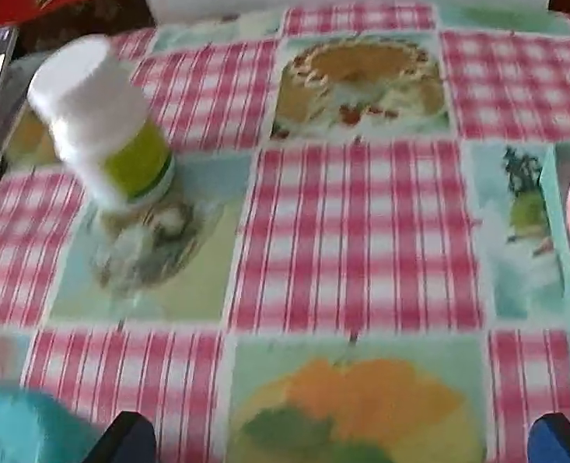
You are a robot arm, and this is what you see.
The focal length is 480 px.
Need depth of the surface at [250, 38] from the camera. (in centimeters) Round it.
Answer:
37cm.
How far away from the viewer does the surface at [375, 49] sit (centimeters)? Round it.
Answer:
34cm.
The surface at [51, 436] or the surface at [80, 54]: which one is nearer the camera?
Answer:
The surface at [51, 436].
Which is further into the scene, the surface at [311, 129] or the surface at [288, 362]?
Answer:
The surface at [311, 129].
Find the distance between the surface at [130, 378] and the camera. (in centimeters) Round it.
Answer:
22cm.
